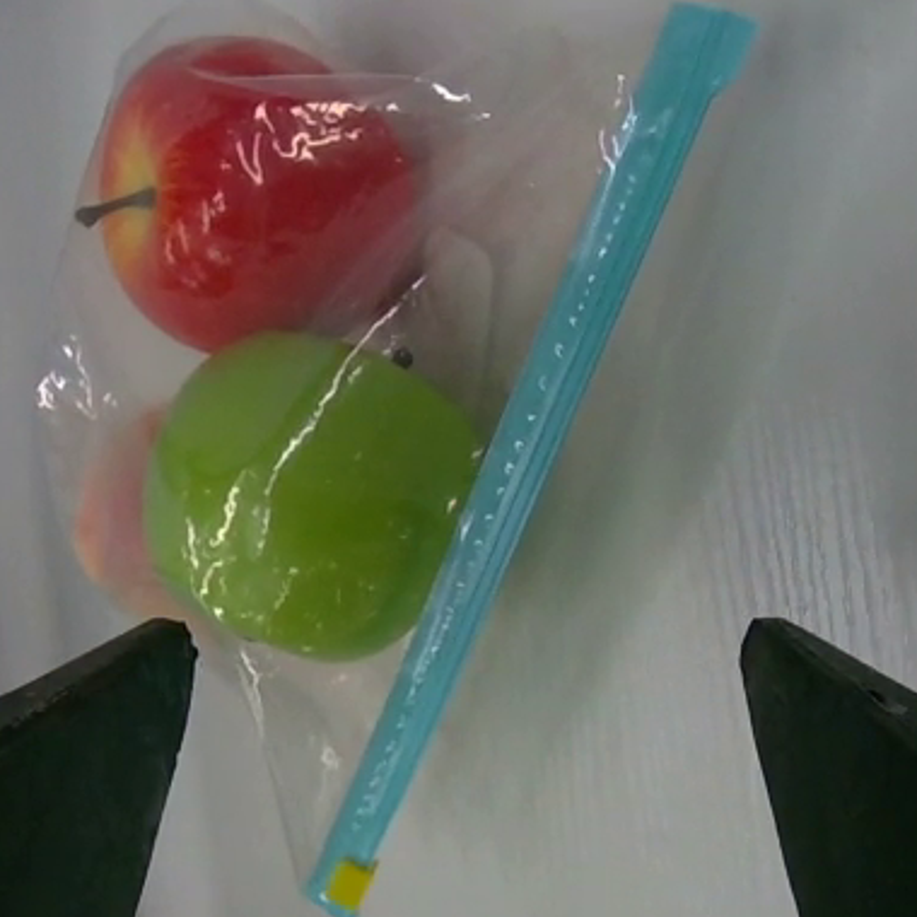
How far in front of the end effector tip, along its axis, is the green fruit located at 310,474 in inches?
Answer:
roughly 2.1in
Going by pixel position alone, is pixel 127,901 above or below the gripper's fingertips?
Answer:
below
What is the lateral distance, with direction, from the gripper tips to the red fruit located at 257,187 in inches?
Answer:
left: 1.9in
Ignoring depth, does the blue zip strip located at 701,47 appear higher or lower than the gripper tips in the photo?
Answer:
higher
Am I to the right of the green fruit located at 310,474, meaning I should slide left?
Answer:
yes
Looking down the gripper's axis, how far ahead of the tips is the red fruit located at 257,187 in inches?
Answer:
roughly 4.6in
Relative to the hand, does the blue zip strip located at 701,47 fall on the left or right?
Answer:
right
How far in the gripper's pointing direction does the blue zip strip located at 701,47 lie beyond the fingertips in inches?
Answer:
roughly 3.3in
